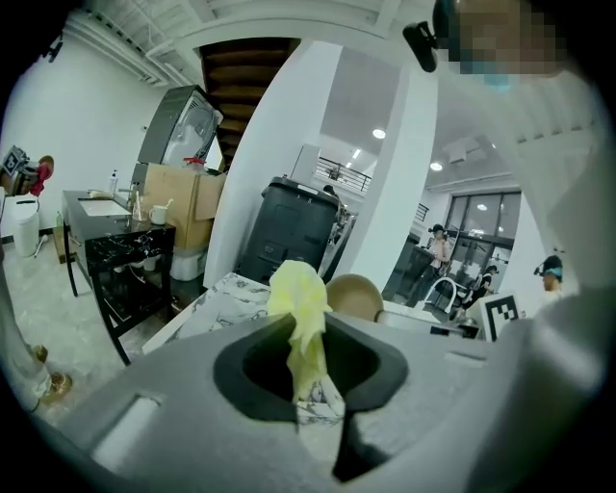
Please report the distance between the lens and the bowl at column 355, row 298. A rough figure will do.
0.22 metres
What is the depth value of the point at column 397, row 211? A rough figure will do.
0.60 metres
From the bowl at column 355, row 298, how far is the point at column 397, row 320? A rough figure will do.
0.09 metres
How far away does the point at column 336, row 182 sit from the point where this was shot? A rough figure will do.
5.03 metres
Distance from the point at column 388, row 204 to the point at column 246, row 183? A rough figure will do.
0.88 metres
Between the point at column 314, row 318 and the point at column 397, row 211, what's the distance? A rough figure will do.
0.68 metres
Is the point at column 314, row 318 less than 0.043 metres from the camera? (yes/no)
No
Estimate how far from the lens the point at column 397, row 320 is. A rough figure will do.
0.14 metres
